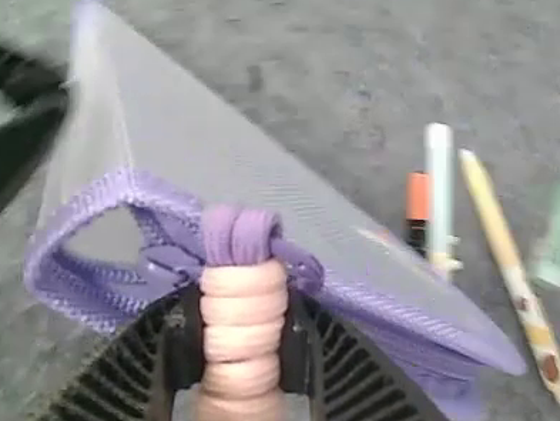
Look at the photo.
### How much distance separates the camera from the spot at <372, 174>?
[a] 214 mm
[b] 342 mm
b

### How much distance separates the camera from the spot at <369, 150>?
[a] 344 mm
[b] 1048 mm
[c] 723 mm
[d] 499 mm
a

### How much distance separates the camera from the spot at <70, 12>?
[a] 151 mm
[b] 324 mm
b

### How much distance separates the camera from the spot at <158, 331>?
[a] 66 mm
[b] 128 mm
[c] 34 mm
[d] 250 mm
b

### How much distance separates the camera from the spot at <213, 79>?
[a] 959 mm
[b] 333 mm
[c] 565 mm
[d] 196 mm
b

